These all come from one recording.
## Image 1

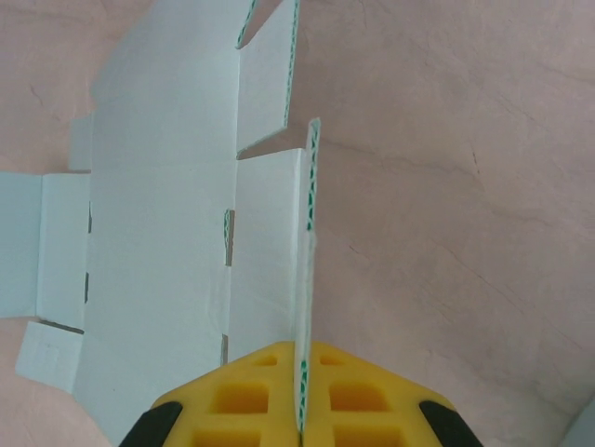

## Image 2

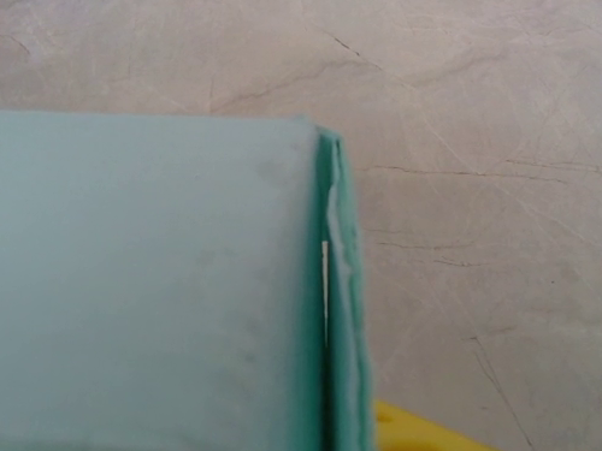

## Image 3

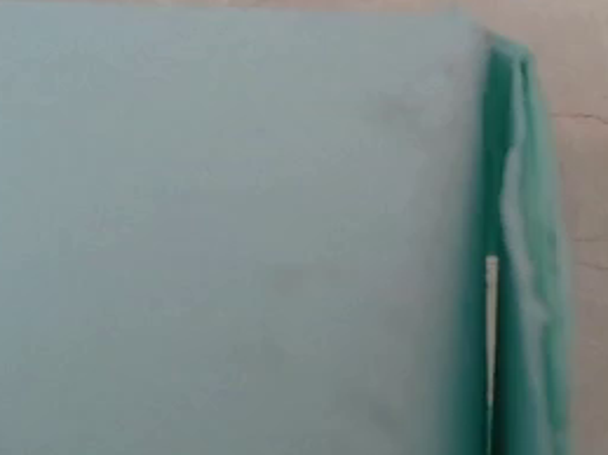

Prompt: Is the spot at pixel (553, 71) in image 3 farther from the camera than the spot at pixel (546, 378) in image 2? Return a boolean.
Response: True

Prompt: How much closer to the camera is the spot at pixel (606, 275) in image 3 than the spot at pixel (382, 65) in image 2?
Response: 5 cm.

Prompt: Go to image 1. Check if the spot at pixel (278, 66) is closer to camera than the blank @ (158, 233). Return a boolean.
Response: True

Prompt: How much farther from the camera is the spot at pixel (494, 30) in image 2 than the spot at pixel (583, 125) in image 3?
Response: 4 cm.

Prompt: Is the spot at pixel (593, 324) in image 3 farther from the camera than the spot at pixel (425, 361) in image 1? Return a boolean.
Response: False

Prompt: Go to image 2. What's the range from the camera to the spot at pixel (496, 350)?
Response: 13 cm.

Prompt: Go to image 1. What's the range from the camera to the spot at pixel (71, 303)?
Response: 23 cm.

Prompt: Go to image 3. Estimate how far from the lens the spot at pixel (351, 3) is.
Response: 20 cm.

